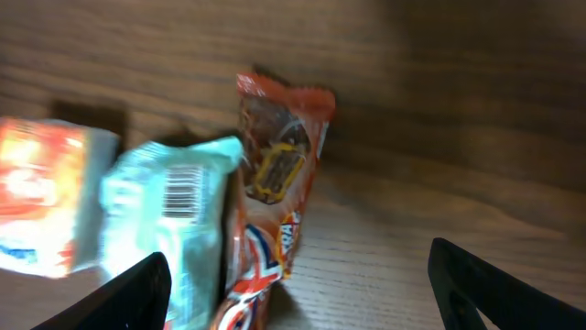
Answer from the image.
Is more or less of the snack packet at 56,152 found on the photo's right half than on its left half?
less
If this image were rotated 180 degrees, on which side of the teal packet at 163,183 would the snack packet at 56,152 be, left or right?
right
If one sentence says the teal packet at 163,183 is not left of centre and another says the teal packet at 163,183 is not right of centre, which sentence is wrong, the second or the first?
the first
